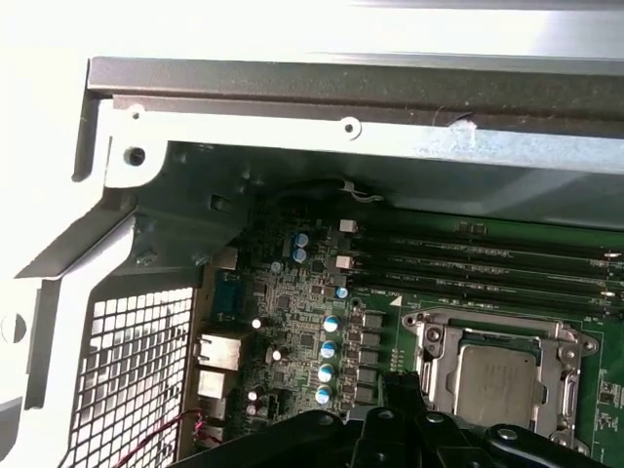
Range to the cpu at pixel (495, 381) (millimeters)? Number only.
204
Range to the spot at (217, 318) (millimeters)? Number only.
230
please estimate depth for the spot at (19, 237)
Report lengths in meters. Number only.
0.097
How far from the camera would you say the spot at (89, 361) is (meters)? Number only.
0.131
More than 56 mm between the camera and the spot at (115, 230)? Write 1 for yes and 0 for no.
1
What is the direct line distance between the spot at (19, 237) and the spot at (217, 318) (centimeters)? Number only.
14.3
